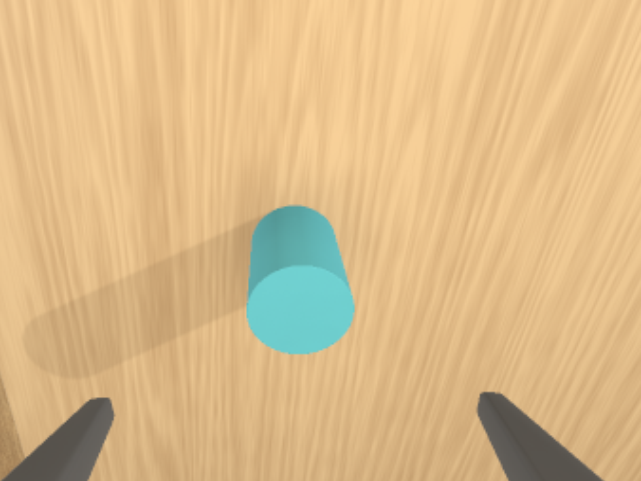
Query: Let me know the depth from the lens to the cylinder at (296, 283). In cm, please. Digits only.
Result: 21.1
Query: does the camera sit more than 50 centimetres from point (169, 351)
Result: No
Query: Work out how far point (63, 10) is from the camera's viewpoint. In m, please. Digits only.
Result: 0.215
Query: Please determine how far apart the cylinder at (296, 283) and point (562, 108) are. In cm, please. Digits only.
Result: 17.2
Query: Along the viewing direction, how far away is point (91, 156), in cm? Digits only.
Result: 24.6
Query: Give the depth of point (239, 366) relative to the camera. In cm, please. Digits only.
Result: 32.0
